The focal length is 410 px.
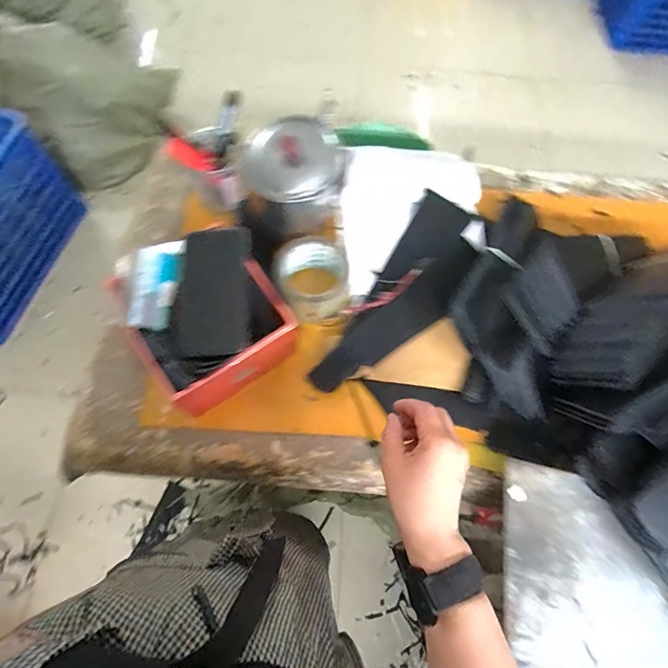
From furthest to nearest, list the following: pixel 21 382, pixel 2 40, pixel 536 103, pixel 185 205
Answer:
pixel 536 103 → pixel 2 40 → pixel 21 382 → pixel 185 205

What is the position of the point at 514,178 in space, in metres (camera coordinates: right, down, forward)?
(0.295, -0.256, 0.673)

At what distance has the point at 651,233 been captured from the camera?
627mm

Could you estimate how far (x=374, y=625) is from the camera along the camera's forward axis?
1.020 meters

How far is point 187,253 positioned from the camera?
0.481 metres

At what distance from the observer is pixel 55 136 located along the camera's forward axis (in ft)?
4.485

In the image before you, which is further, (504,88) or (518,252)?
(504,88)

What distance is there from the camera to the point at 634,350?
16.64 inches

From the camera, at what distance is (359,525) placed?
3.612 feet

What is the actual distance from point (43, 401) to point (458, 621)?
4.384ft

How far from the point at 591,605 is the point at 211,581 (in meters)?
0.361

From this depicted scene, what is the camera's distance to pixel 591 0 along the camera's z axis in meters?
1.952

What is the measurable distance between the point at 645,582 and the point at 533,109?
1.970 m

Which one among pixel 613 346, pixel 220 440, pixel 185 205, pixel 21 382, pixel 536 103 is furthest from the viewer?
pixel 536 103

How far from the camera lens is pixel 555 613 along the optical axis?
0.394 m

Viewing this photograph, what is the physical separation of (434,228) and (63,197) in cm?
133.4

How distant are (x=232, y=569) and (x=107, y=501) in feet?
3.068

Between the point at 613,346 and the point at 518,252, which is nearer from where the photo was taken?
the point at 613,346

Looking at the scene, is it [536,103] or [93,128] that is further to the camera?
[536,103]

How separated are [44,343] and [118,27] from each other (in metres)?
1.554

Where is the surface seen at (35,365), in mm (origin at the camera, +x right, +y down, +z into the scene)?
(-914, 97, 1255)

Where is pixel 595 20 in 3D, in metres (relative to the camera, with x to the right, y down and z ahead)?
(1.219, -1.460, 1.913)

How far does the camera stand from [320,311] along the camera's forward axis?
0.520m
